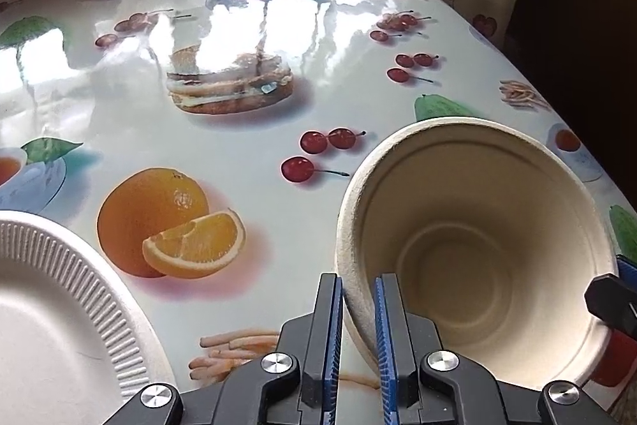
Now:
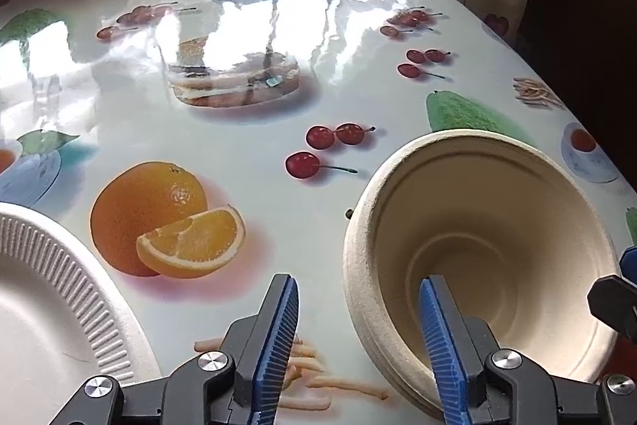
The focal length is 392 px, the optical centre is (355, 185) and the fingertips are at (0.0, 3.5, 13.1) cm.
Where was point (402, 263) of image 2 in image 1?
[392, 254]
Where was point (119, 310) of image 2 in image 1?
[131, 310]
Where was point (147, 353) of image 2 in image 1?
[158, 350]
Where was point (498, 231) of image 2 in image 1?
[492, 222]
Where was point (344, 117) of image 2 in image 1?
[336, 122]
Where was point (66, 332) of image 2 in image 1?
[80, 333]
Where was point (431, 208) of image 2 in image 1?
[421, 199]
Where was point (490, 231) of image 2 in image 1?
[484, 221]
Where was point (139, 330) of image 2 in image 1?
[150, 328]
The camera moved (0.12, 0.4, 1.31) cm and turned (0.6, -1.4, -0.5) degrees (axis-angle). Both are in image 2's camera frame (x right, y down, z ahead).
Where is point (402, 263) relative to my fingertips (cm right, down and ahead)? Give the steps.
In image 1: (392, 254)
Lens distortion: small
Without the rotation = (392, 254) rotated by (-0.6, 1.4, 0.5) degrees = (401, 259)
Parallax in y = 259 - 263 = -4 px, too small to triangulate
Estimated depth ≈ 17.7 cm
Right of the camera = (x - centre x) · depth / focal length = (402 - 355) · 17.7 / 392 = 2.1 cm
Down from the camera = (y - centre y) · depth / focal length = (263 - 185) · 17.7 / 392 = 3.5 cm
From the fingertips = (right, down, depth) - fingertips = (2.1, 3.5, 17.7) - (0.0, 3.5, 13.1) = (2.1, 0.0, 4.6) cm
Between the fingers? no
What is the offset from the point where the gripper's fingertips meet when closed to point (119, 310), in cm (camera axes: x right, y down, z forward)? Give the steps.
In image 1: (131, 310)
Lens distortion: too large to triangulate
Estimated depth ≈ 12.4 cm
Right of the camera ≈ -8.9 cm
Down from the camera ≈ 4.7 cm
From the fingertips = (right, down, depth) - fingertips = (-8.9, 4.7, 12.4) - (0.0, 3.5, 13.1) = (-8.9, 1.2, -0.7) cm
Between the fingers? no
